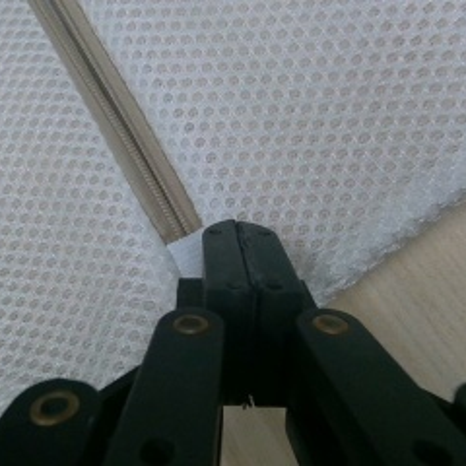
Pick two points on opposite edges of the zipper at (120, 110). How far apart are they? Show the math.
Physical size ≈ 1.3 cm
Endpoints: (97, 124), (136, 102)
Size in the image = √((136 − 97)² + (124 − 102)²) = 45 px
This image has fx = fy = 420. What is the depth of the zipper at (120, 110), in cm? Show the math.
Depth = focal length × physical size ÷ size in the image = 420 × 1.3 ÷ 45 = 12.1 cm
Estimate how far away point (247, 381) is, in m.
0.075
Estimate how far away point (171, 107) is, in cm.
11.9
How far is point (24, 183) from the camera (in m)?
0.126
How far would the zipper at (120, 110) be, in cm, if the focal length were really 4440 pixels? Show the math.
Depth = focal length × physical size ÷ size in the image = 4440 × 1.3 ÷ 45 = 128.3 cm
